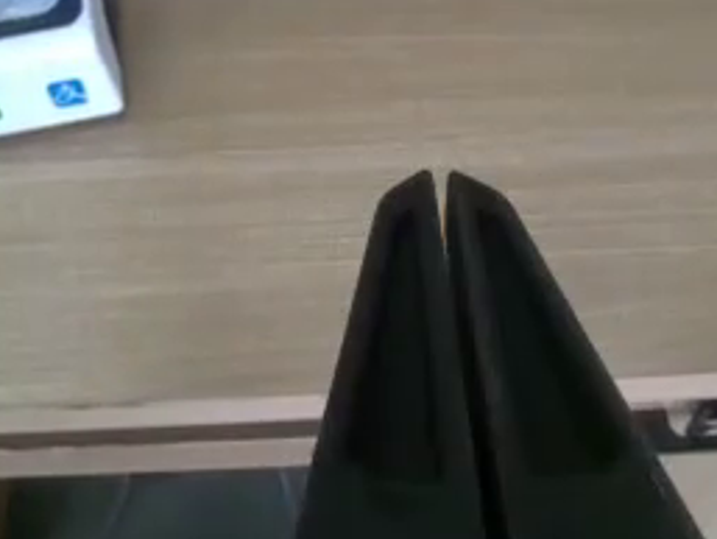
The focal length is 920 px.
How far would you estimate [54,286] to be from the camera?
0.41 meters

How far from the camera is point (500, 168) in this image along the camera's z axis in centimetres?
43.3

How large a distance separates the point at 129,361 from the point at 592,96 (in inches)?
10.06

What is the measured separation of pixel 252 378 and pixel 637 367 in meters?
0.16

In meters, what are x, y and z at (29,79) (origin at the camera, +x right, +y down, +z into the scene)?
(-0.156, -0.091, 0.431)

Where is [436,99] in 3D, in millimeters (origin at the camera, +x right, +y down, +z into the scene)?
(39, -86, 454)

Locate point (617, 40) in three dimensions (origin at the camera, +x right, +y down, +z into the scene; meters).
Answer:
(0.134, -0.118, 0.467)

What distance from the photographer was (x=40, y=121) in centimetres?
45.1

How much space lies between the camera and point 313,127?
44.9 cm

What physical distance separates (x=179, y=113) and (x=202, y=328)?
0.12 metres

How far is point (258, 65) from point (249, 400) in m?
0.18

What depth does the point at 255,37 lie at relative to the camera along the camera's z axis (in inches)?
18.83

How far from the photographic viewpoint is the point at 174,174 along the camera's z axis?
1.441 ft

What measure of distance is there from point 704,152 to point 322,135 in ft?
0.60

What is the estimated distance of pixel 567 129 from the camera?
1.449ft

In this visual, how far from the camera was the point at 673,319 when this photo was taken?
394mm

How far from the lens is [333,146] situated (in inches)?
17.43

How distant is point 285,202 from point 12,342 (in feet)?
0.45
